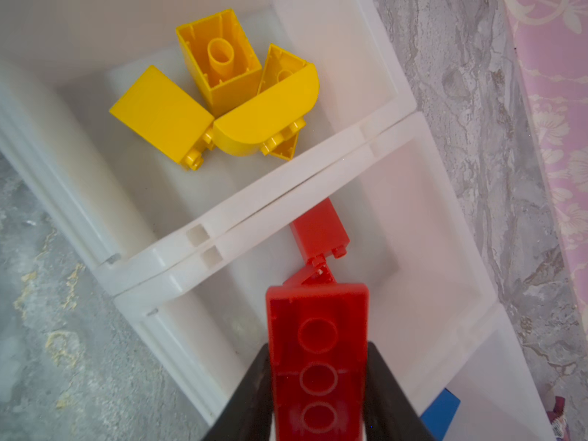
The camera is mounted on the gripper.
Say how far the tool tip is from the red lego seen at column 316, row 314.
2.8 centimeters
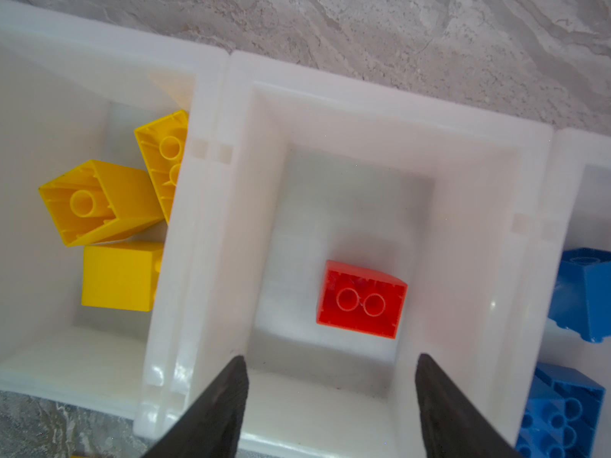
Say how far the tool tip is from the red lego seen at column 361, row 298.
5.3 centimeters
